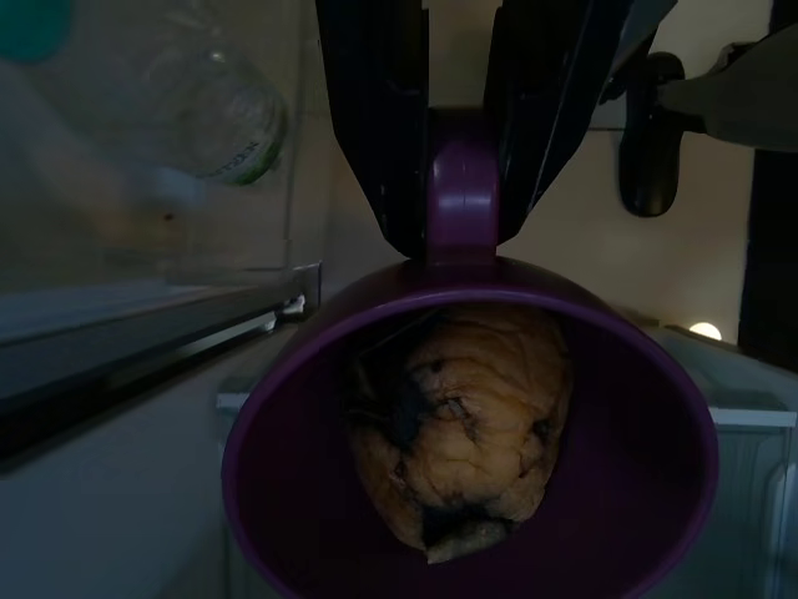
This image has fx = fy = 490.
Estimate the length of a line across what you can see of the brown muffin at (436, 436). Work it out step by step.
Actual size ≈ 5.3 cm
Opposite edges: (356, 461), (569, 396)
Size in pixels = √((569 − 356)² + (461 − 396)²) = 223 px
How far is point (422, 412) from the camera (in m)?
0.109
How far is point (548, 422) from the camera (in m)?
0.109
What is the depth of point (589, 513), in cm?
12.6
